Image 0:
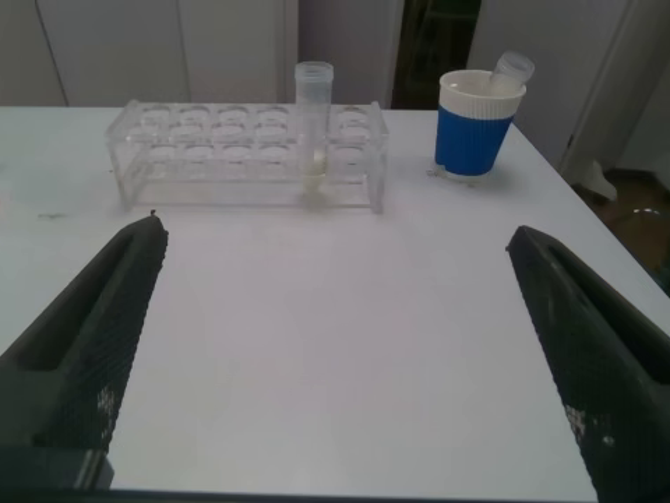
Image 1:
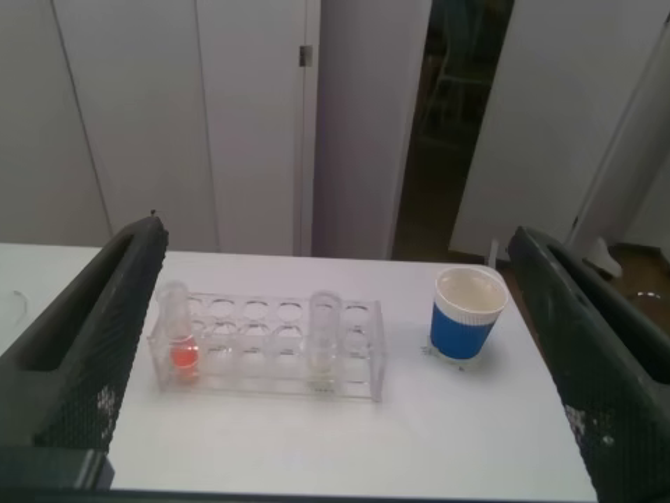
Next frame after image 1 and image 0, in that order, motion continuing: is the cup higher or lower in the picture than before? Higher.
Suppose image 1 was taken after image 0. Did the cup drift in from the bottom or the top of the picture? The top.
